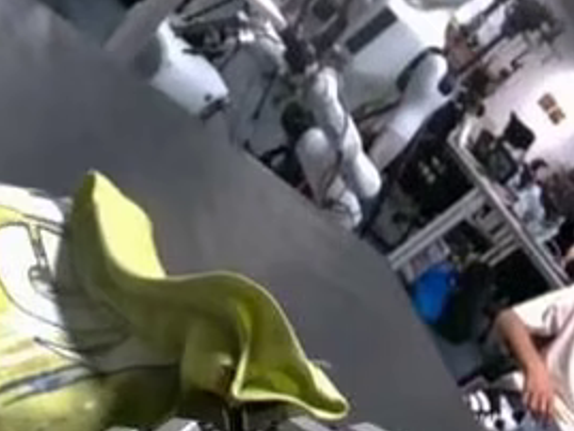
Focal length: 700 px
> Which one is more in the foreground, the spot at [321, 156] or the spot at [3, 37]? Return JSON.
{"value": "spot at [3, 37]"}
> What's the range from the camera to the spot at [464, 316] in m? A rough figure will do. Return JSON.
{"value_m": 4.2}
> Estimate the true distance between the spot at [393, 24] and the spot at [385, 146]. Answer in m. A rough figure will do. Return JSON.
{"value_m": 0.4}
